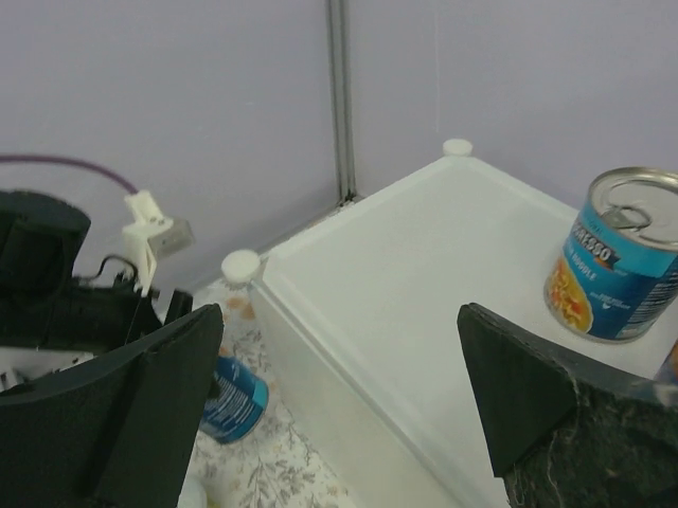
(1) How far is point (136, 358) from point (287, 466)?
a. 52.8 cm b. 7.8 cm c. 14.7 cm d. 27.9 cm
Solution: a. 52.8 cm
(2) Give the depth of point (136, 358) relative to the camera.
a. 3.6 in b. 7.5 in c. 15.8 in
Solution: a. 3.6 in
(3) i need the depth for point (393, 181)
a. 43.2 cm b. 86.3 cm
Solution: b. 86.3 cm
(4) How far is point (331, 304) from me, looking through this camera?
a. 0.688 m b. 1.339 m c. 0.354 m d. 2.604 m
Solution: c. 0.354 m
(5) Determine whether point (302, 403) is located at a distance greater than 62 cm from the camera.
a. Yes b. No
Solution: b. No
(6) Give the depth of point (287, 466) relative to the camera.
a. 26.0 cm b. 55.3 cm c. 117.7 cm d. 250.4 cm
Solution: b. 55.3 cm
